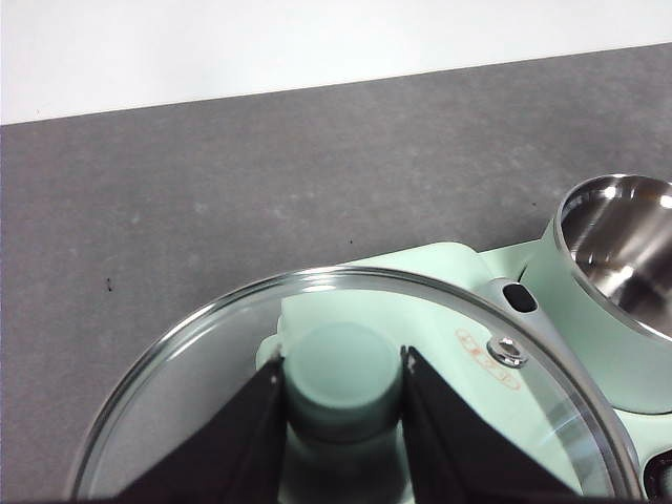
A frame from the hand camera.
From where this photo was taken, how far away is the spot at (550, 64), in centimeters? 76.6 centimeters
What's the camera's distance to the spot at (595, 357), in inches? 12.5 inches
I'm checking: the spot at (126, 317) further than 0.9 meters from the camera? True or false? False
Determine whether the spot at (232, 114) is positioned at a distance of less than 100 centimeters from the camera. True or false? True
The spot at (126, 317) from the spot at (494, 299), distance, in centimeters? 30.6 centimeters
